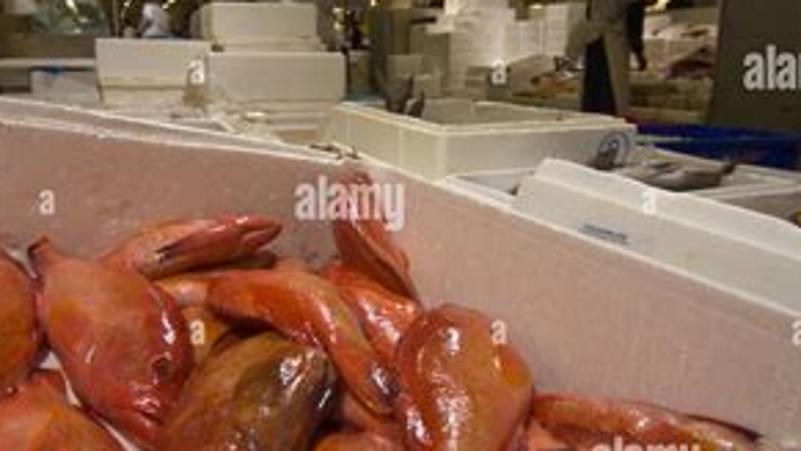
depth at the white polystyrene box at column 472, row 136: 193 cm
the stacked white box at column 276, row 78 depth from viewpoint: 330 cm
